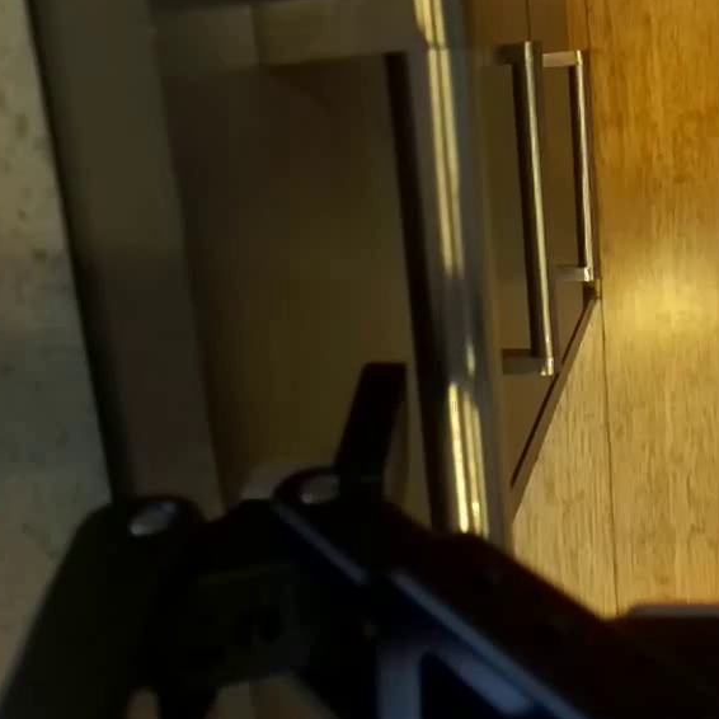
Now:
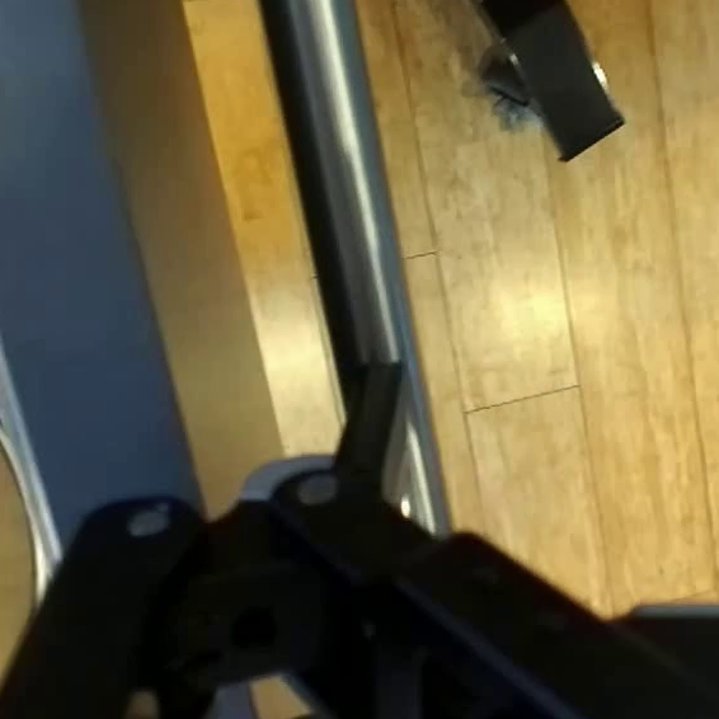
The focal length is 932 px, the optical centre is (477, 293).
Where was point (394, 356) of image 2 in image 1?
moved
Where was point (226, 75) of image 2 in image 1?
[682, 38]
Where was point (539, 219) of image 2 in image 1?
out of view
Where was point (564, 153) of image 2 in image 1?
out of view
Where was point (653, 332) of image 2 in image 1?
out of view
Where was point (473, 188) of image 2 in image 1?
out of view
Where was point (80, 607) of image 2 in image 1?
on the gripper
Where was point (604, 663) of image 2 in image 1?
on the gripper
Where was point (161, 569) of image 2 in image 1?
on the gripper
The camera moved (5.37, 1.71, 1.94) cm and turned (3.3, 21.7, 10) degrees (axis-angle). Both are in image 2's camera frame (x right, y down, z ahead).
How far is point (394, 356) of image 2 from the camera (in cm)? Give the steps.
In image 1: it moved, so can't triangulate
Depth ≈ 15.3 cm
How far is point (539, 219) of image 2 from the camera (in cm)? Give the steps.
In image 1: out of view, so can't triangulate
Depth ≈ 102.3 cm
